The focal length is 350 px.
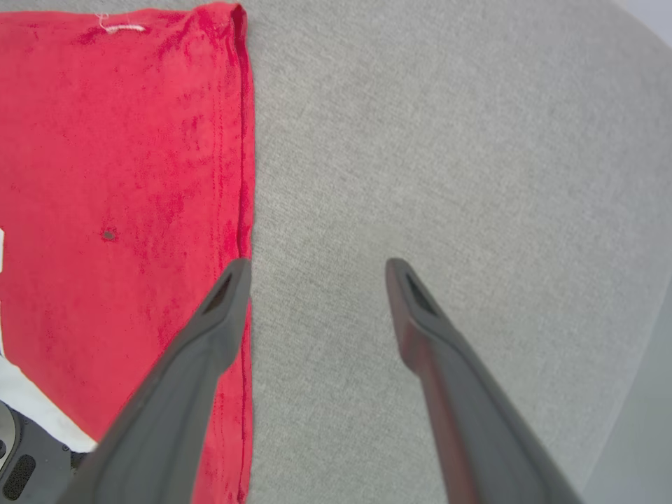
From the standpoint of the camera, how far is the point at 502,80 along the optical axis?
0.858 feet

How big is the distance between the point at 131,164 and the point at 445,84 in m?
0.221

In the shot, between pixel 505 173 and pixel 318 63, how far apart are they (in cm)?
15.4

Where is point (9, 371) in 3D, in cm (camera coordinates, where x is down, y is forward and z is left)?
(7.6, 19.7, 20.6)

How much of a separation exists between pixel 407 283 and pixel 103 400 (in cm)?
20.9

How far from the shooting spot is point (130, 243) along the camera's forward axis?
20.0 cm

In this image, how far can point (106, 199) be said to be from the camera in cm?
19.8

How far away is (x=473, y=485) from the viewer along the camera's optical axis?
56 mm

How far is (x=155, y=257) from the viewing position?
203mm

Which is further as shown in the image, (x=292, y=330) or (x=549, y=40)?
(x=549, y=40)

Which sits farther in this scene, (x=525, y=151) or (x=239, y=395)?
(x=525, y=151)

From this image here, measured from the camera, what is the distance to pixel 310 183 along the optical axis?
228 millimetres

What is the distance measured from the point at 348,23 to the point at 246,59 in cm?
7.8

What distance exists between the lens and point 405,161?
0.790 ft

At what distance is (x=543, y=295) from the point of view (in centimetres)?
25.8

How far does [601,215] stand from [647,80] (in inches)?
5.47

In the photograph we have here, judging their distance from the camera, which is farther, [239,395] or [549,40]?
[549,40]

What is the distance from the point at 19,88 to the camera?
19.2 cm

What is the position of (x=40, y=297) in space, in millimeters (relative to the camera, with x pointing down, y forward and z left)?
(27, 189, 175)

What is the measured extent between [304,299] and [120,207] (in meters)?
0.127

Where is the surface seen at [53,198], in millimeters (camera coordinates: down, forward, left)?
(-32, 193, 170)
